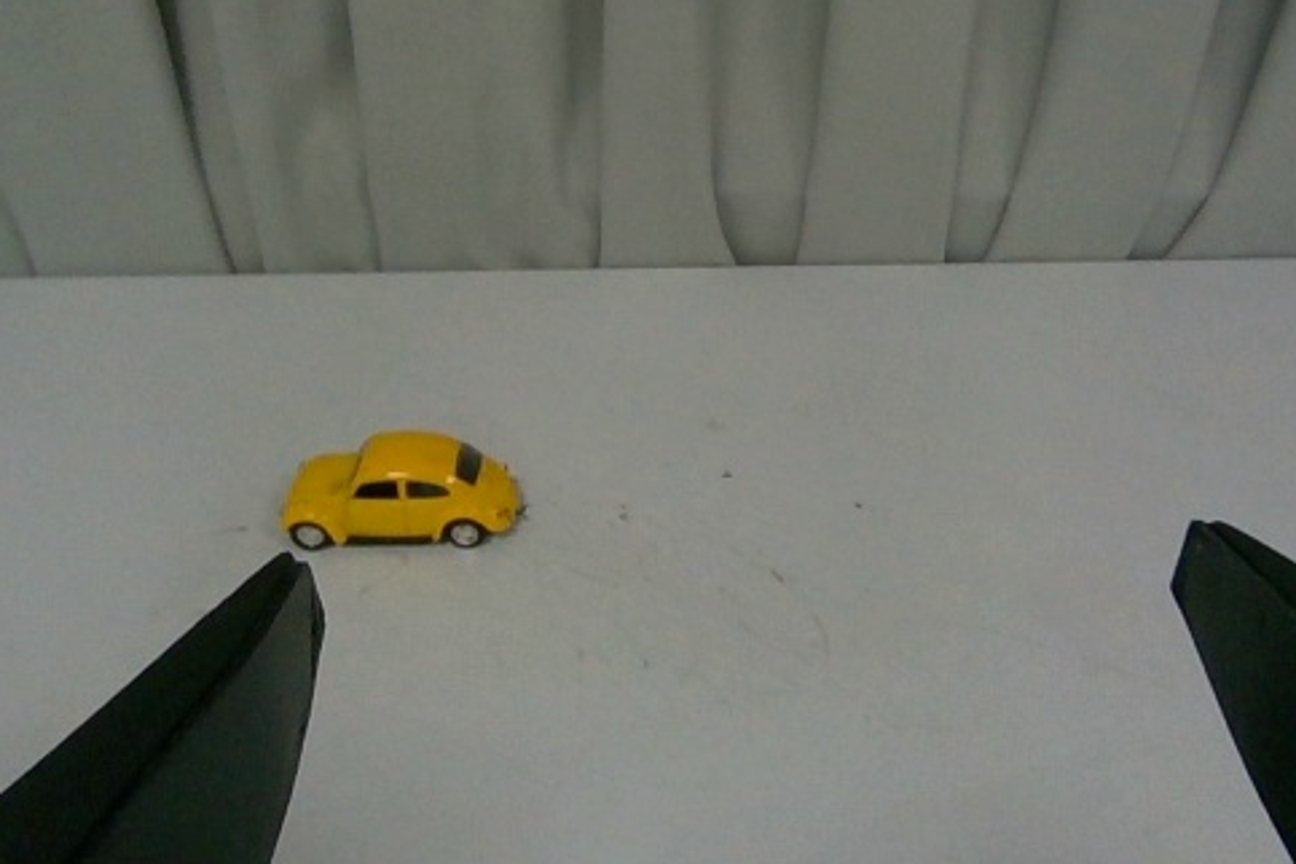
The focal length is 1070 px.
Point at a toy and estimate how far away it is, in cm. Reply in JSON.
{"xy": [409, 484], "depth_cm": 43.9}
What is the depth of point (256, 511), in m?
0.503
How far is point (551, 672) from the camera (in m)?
0.420
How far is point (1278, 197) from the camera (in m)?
0.645
